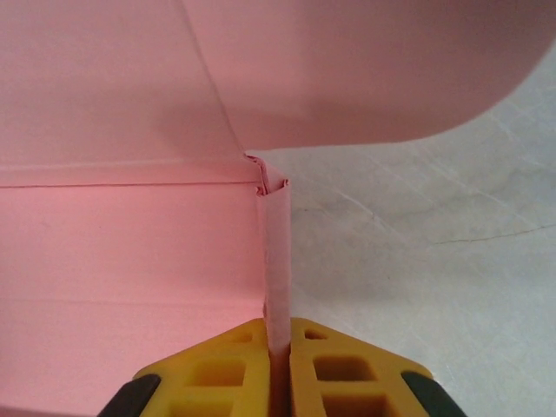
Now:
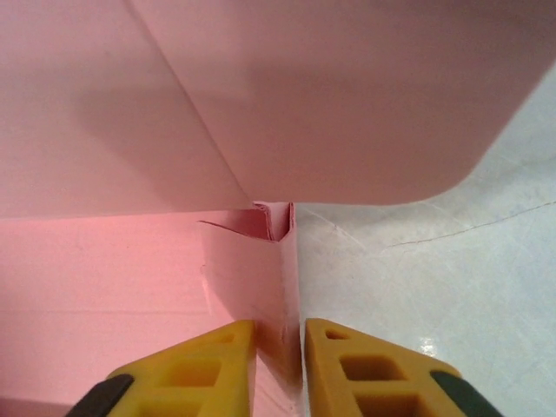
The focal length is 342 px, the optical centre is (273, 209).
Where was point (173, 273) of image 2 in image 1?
[177, 256]
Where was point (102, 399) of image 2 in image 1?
on the gripper
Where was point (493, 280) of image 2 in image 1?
out of view
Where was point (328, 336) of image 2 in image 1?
on the gripper
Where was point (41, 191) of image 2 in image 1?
[35, 150]
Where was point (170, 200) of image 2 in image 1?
[182, 169]
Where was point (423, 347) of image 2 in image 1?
[468, 370]
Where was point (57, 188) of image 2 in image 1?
[54, 147]
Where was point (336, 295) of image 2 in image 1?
[368, 298]
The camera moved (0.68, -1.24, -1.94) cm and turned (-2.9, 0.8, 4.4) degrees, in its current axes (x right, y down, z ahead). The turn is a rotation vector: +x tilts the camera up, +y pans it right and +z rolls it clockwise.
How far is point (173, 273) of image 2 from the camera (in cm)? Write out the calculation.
Same point in image 1: (177, 256)
Lens distortion: small
Corrected for the turn = (177, 256) rotated by (2.9, -0.8, -4.4) degrees = (176, 246)
Disparity in y = 246 - 273 = -27 px
Pixels from centre = 246 - 209 = 37 px
Depth = (focal length × move down - pixels from centre × move ahead) / disparity = (342 × (-1.24) - 37 × (-1.94)) / (-27) = (-424.08 - (-71.78)) / (-27) = -352.3 / (-27) = 13.0 cm
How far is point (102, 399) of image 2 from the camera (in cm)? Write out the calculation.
Same point in image 1: it moves with the camera, so can't triangulate
Depth ≈ 5.7 cm
